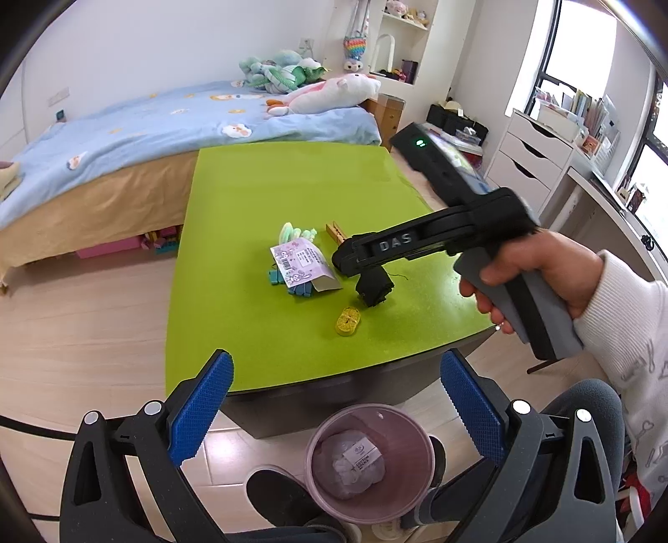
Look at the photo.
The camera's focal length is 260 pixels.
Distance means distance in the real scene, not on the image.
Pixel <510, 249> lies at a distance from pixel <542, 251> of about 0.023 m.
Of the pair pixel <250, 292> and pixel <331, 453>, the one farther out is pixel <331, 453>.
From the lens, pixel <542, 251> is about 0.122 m away.
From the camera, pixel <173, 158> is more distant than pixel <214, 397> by 0.418 m.
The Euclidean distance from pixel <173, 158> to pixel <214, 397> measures 0.670 m.
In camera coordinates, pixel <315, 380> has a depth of 0.224 m.
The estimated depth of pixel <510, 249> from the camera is 0.136 m.
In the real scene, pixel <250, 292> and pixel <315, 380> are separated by 0.120 m, point to point.
